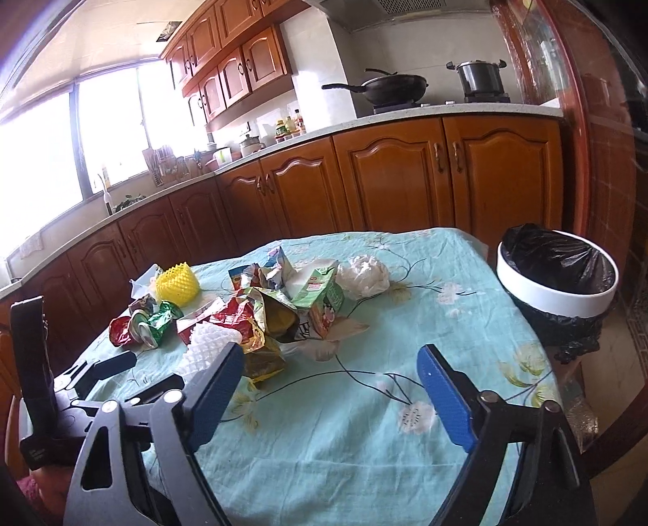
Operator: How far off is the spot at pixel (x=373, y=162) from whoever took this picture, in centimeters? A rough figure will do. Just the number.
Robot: 90
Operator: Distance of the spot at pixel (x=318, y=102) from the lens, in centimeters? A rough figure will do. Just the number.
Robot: 113
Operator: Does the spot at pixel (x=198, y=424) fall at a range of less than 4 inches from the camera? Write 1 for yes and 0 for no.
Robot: 1
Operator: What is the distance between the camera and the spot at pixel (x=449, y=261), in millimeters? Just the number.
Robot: 356
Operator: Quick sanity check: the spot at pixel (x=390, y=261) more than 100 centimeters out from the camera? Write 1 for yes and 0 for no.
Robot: 0
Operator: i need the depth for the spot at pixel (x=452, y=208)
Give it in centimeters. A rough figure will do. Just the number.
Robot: 83
